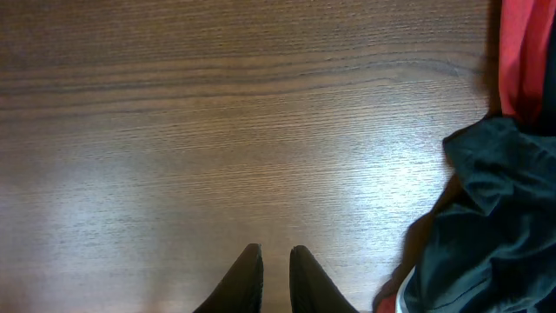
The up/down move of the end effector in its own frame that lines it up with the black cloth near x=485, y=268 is 12 centimeters down.
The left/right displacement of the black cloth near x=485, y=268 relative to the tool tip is 19 centimeters to the right.
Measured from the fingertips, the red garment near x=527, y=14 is 23 centimeters away.
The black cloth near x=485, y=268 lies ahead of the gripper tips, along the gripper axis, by 11 centimeters.
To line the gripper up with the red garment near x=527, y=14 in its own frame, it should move 17 centimeters to the right and 8 centimeters up.
